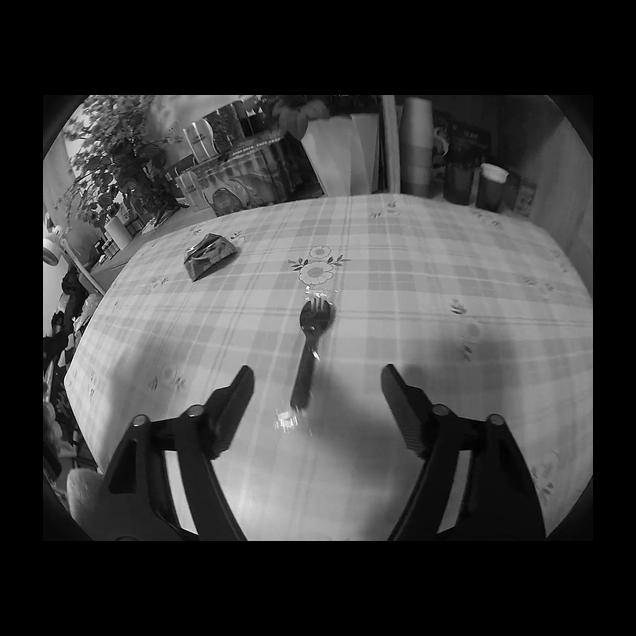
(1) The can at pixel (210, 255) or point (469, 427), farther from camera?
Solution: the can at pixel (210, 255)
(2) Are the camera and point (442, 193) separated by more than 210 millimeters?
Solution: yes
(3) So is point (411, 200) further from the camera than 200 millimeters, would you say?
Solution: yes
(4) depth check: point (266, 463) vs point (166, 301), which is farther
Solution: point (166, 301)
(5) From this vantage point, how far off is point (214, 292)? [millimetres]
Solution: 252 millimeters
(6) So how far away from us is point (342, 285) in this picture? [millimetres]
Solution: 219 millimeters
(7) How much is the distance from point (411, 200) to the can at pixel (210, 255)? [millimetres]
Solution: 350 millimeters
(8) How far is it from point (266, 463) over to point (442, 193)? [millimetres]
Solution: 584 millimeters
